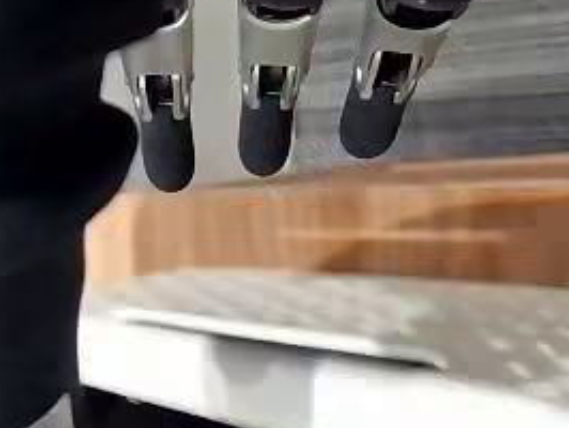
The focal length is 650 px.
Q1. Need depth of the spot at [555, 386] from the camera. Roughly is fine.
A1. Maybe 9 cm.

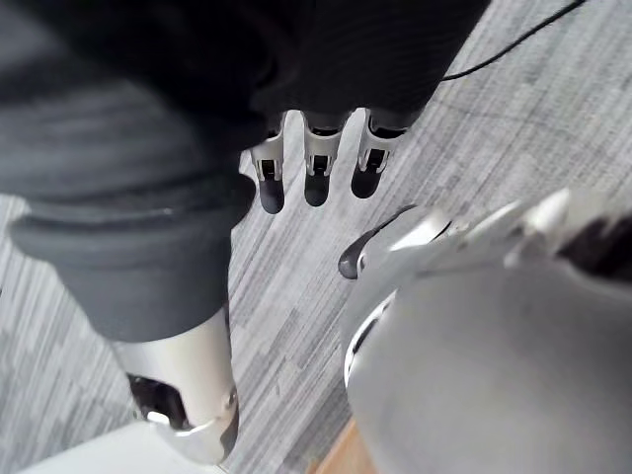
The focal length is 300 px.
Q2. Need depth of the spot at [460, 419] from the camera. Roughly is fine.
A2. Maybe 10 cm.

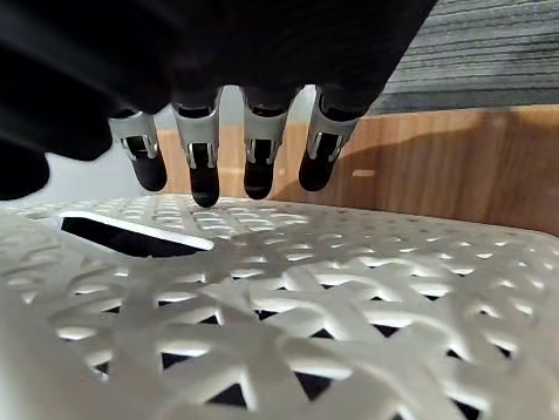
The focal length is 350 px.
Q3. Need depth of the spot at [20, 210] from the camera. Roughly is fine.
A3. Maybe 21 cm.

